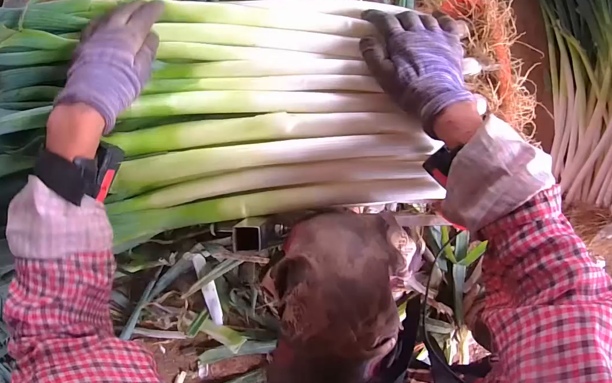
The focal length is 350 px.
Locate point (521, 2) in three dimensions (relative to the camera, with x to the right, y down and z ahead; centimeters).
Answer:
(54.4, -47.2, 66.8)

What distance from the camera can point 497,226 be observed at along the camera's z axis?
26.3 cm

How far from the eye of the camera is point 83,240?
23.4cm

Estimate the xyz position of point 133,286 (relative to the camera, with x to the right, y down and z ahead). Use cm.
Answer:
(-42.8, 23.6, 78.1)

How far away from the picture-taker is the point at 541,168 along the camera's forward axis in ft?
0.848

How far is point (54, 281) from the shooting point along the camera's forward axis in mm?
216

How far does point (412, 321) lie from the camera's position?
0.514 metres

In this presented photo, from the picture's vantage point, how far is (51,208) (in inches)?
8.39

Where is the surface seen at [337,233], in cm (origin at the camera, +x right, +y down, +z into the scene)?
(2.8, 3.7, 31.0)

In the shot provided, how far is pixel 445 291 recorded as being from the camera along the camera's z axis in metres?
0.725

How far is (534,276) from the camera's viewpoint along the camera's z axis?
22.8cm

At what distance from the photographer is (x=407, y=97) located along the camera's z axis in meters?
0.332
